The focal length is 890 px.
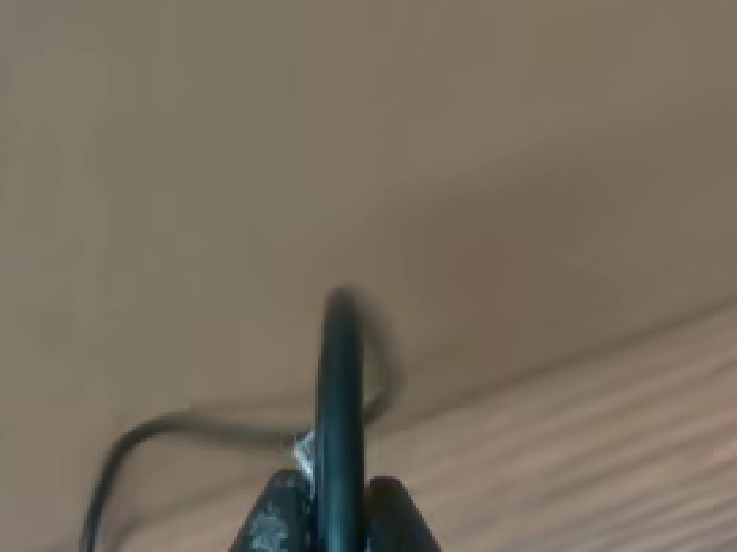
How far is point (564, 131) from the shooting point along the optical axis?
0.258 meters

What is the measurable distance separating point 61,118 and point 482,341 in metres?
0.160

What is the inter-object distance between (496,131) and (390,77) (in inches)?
1.53

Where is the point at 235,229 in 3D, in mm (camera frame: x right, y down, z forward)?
(-38, -14, 251)

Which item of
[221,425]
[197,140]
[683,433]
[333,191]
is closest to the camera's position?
[197,140]

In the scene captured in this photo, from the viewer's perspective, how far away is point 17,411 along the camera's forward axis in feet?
0.910

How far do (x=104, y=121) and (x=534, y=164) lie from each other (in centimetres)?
12.5

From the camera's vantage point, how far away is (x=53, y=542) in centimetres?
31.9

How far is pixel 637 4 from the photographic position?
0.770ft

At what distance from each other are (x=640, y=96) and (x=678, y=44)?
0.71 inches

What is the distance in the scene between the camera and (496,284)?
0.292 meters

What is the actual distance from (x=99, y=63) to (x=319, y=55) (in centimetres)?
5.4

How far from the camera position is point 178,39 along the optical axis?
0.685ft

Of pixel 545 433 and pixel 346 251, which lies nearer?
pixel 346 251

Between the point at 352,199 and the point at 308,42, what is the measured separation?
0.053m

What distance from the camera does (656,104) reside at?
26.0 centimetres

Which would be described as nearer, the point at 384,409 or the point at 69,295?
the point at 69,295

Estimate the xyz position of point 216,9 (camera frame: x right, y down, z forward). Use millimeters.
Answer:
(-36, -64, 206)

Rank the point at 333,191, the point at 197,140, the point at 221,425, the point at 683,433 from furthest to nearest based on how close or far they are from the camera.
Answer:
the point at 221,425 → the point at 683,433 → the point at 333,191 → the point at 197,140

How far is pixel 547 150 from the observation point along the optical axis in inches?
10.30

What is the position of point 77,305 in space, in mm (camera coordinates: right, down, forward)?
(-84, 8, 255)

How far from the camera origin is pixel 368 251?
0.269 m
